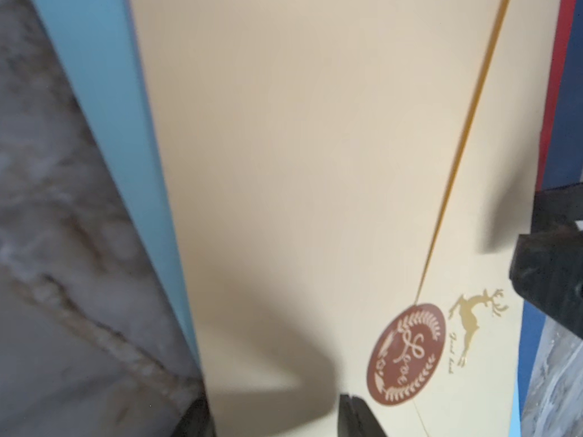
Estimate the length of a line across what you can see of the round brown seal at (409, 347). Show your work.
True size ~ 2.9 cm
Endpoints: (382, 404), (431, 304)
Apparent size = sqrt((431 - 382)**2 + (404 - 304)**2) = 111 px
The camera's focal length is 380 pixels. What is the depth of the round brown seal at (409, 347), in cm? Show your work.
Depth = focal length * true size / apparent size = 380 * 2.9 / 111 = 9.9 cm
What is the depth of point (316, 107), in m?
0.075
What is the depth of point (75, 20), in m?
0.061
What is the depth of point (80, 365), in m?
0.079
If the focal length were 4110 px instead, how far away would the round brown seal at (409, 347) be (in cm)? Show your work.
Depth = focal length * true size / apparent size = 4110 * 2.9 / 111 = 107.4 cm
